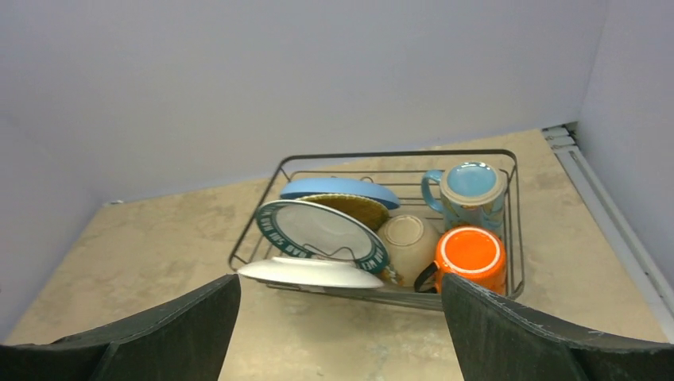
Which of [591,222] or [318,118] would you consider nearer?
[591,222]

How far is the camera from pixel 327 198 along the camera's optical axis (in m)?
0.47

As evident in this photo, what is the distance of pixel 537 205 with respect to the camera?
572 mm

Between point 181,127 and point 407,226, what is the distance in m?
0.55

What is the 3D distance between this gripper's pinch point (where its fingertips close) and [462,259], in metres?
0.32

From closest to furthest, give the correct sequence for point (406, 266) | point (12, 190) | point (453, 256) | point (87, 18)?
point (453, 256) → point (406, 266) → point (87, 18) → point (12, 190)

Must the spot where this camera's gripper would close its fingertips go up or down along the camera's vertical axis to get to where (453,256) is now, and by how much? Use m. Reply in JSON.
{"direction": "down", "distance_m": 0.041}

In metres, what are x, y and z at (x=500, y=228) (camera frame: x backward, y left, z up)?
(-0.494, -0.226, -0.048)

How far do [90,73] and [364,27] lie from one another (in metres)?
0.54

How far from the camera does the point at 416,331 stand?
1.592 feet

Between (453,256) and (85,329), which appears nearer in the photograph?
(453,256)

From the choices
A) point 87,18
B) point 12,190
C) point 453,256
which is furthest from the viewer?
point 12,190

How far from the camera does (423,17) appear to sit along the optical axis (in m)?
0.56

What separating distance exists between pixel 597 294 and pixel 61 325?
929 millimetres

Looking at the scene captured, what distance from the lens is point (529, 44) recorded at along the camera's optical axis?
58.3 cm

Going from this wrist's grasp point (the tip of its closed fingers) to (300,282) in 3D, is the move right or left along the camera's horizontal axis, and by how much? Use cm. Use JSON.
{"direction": "left", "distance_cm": 4.7}

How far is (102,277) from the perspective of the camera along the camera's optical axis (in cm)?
73.5

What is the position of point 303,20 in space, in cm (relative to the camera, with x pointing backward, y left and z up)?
(-57.5, 6.7, 29.3)

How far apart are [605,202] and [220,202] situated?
2.488 ft

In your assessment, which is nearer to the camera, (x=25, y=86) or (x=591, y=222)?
(x=591, y=222)

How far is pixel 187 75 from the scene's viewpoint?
2.168ft

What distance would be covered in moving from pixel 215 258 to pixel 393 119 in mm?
455

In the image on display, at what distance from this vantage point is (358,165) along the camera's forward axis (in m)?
0.76

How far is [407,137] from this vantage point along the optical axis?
2.422 feet

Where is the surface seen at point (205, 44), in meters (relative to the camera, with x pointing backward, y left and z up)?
(-0.614, 0.247, 0.269)

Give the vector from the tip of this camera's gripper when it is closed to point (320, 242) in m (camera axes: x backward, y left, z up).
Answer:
(-0.382, 0.032, -0.037)

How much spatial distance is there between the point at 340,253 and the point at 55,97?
0.69 m
